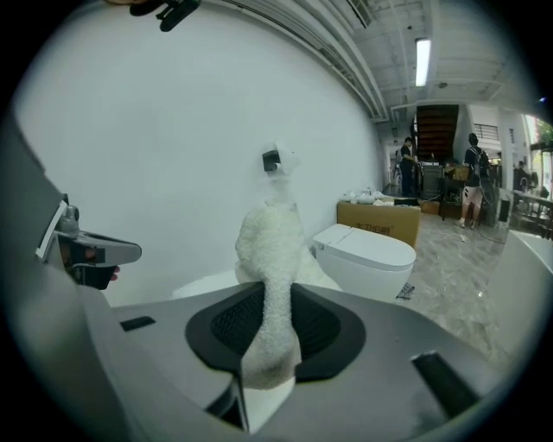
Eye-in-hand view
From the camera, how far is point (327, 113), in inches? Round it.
46 inches
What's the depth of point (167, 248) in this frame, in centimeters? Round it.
48 centimeters
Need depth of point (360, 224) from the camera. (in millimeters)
1218 millimeters
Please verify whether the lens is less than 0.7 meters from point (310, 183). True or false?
false
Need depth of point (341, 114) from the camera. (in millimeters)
1430 millimeters
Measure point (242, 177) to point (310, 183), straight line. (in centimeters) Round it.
61 centimeters
